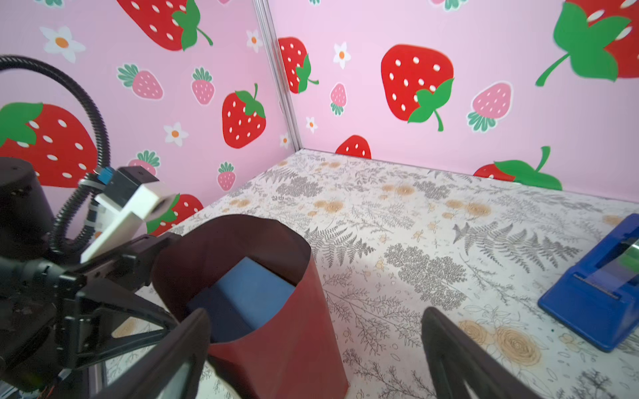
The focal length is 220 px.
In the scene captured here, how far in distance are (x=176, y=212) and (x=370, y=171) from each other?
0.607 m

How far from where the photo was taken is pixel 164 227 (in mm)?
684

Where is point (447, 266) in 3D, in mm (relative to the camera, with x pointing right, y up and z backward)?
(205, -106, -350)

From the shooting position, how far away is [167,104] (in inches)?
24.62

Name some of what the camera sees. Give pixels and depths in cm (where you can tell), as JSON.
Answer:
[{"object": "tube", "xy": [297, 332], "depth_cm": 15.6}, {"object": "bright blue tape dispenser", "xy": [598, 297]}]

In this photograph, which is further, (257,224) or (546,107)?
(546,107)

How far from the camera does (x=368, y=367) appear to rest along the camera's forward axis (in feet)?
0.875

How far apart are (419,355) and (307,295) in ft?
0.663

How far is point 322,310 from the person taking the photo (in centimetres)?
18.5

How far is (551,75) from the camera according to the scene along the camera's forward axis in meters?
0.395

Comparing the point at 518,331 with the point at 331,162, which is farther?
the point at 331,162

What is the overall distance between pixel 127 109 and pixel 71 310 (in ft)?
1.859

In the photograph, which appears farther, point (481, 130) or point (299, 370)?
point (481, 130)

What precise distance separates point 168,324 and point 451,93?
62.7cm

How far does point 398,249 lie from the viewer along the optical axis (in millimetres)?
398

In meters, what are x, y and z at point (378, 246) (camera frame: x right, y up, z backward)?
(0.115, -0.092, -0.414)

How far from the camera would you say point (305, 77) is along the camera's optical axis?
0.783 meters

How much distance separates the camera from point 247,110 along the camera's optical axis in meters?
0.791
